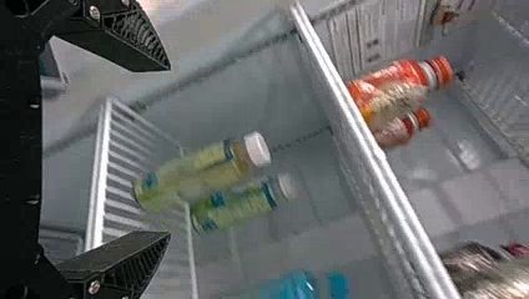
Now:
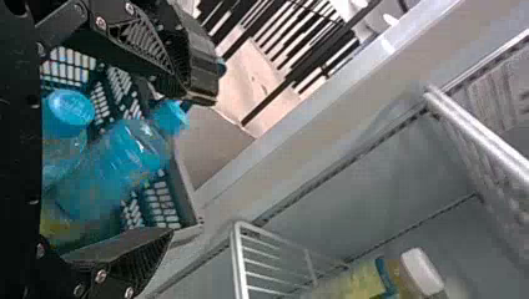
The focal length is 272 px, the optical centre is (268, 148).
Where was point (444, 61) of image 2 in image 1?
out of view
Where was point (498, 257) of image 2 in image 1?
[330, 174]
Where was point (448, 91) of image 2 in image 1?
[314, 20]
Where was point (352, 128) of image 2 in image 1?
[232, 28]
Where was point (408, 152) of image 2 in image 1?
[279, 70]
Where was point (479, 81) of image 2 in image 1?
[338, 18]
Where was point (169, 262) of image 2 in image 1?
hidden
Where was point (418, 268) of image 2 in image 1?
[253, 144]
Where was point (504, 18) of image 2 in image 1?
out of view
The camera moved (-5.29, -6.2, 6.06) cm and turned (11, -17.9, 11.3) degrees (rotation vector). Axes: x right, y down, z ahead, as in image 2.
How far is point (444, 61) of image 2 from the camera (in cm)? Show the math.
Same point in image 1: out of view, so can't triangulate
Depth ≈ 27.5 cm
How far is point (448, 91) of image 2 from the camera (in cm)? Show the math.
Same point in image 1: (314, 20)
Lens distortion: small
With the camera's turn undone = (314, 20) rotated by (-11, 17.9, -11.3) degrees = (379, 56)
Shift in x = 379 - 448 = -69 px
Pixels from centre = 379 - 268 = 111 px
Depth = (focal length · move right - pixels from centre · move ahead) / shift = (272 · (-5.29) - 111 · 6.06) / (-69) = (-1438.88 - 672.66) / (-69) = -2111.54 / (-69) = 30.6 cm
